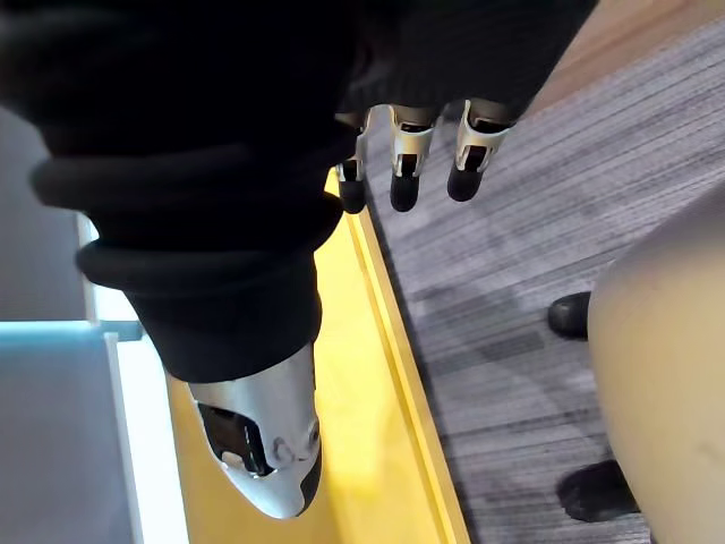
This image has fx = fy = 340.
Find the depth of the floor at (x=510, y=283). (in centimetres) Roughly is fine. 58
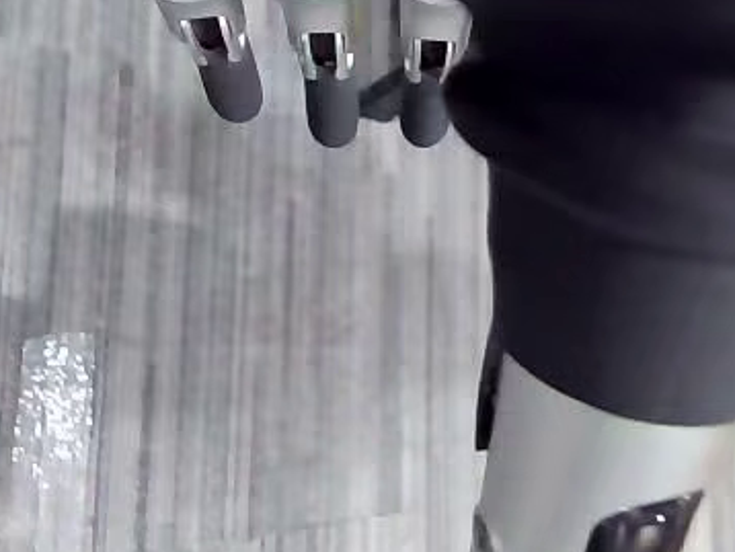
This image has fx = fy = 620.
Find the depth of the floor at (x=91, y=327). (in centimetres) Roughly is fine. 61
